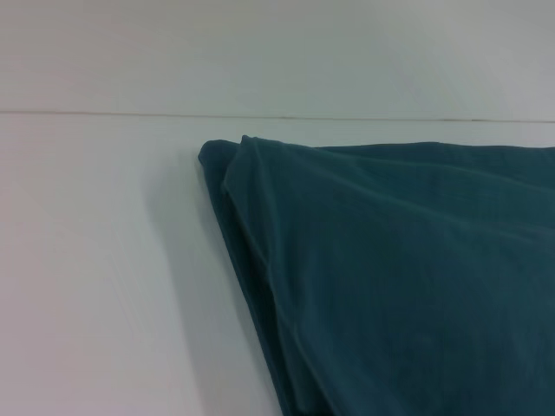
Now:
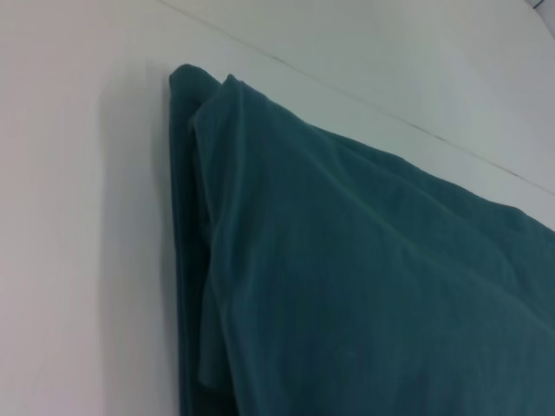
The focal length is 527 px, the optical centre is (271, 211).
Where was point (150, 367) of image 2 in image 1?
out of view
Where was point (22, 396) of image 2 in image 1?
out of view
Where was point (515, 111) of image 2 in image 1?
[551, 54]
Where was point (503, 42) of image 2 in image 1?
out of view
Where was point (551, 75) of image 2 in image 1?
out of view
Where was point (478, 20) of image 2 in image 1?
out of view
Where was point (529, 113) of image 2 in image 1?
out of view
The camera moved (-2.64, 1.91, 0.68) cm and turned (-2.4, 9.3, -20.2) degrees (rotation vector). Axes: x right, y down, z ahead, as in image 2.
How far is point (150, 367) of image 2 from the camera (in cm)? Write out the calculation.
Match in image 1: out of view, so can't triangulate
Depth by eye: about 19.3 cm
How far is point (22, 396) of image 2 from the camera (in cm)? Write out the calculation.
Match in image 1: out of view, so can't triangulate
Depth by eye: about 16.3 cm
